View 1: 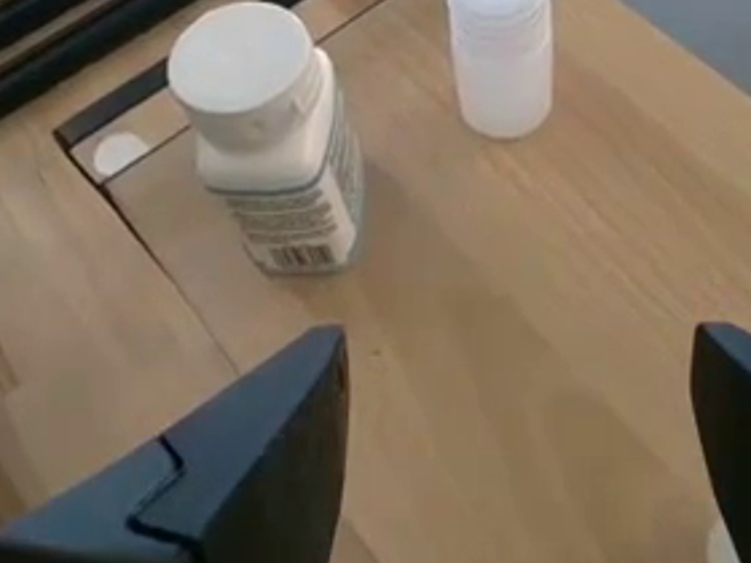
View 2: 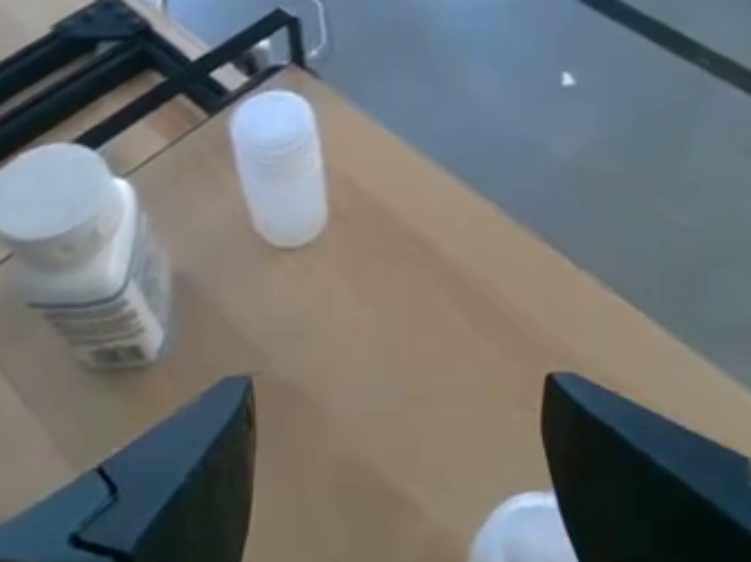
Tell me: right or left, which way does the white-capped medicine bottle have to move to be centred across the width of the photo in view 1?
Right

